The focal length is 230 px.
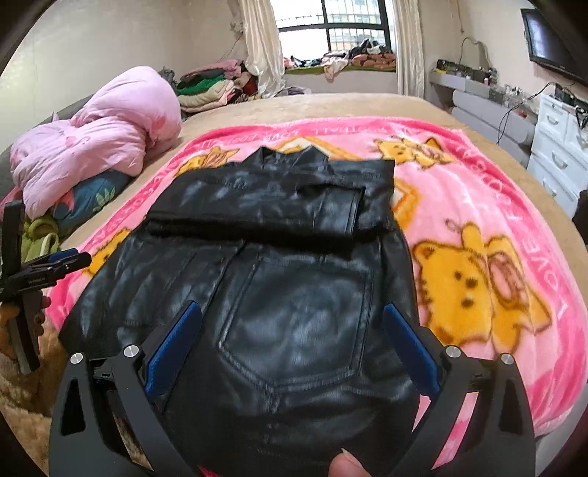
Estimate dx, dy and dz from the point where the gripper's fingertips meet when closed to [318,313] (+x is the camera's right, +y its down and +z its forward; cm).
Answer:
(2.3, 3.1, 7.1)

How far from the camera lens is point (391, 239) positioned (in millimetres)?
245

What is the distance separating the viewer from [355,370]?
14.9 cm

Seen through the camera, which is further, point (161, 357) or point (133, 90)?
point (133, 90)

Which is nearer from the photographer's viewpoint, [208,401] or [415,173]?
[208,401]

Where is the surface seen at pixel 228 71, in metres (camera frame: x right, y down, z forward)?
(-0.656, -1.735, 1.753)

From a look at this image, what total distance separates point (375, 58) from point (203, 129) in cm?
232.5

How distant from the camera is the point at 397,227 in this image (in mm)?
252

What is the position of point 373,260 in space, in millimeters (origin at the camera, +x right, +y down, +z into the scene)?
(90, 21, 238)

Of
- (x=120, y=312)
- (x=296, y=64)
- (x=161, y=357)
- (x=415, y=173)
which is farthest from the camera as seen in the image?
(x=296, y=64)

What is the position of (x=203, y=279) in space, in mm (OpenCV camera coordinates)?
(-105, 45, 251)

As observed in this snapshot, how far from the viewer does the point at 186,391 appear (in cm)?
15.5

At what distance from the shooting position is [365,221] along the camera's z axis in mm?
271

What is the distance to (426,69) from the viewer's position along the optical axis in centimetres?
175.4

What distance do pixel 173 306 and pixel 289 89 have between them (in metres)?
2.69

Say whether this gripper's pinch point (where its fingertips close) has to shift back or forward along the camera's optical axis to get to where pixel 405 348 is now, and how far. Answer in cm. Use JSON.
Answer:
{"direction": "back", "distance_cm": 4.9}

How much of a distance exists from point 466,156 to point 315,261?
0.47m

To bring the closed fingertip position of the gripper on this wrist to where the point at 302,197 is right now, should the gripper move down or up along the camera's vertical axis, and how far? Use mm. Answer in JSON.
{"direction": "up", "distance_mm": 97}

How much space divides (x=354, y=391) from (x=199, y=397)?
0.13m

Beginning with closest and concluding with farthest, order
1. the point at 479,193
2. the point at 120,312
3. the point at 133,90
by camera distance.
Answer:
the point at 120,312
the point at 479,193
the point at 133,90

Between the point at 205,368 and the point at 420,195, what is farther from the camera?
the point at 420,195

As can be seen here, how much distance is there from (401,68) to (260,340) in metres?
2.92

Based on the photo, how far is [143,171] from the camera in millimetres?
764

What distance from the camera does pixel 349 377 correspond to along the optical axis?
0.15 m

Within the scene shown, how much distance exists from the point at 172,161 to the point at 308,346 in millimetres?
774

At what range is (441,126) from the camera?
660 millimetres

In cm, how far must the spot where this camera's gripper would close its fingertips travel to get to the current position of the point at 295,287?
10.0
